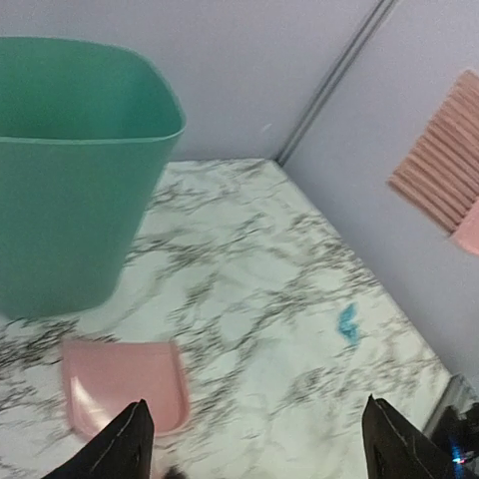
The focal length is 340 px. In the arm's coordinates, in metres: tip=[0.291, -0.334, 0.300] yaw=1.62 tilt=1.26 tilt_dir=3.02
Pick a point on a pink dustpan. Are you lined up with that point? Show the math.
Pink dustpan: at (107, 376)
Where the gripper would land if lowered vertically: (131, 476)
Error right in the picture ~ -0.045 m
Error up in the picture ~ 0.109 m
Picture right, in the arm's axes = (cos(yaw), sin(yaw)) = (cos(1.62), sin(1.62)) = (-0.049, 0.999)
Picture up, in the arm's axes = (-sin(yaw), cos(yaw)) = (-0.999, -0.049)
Move = error right * picture right + error up * picture up = -0.045 * (-0.049, 0.999) + 0.109 * (-0.999, -0.049) = (-0.107, -0.050) m
Target = tip + move = (0.291, -0.334) + (-0.107, -0.050) = (0.184, -0.384) m
Length of the move = sqrt((-0.107)**2 + (-0.050)**2) = 0.118 m
Lined up (within 0.02 m)? 0.118 >= 0.02, so no
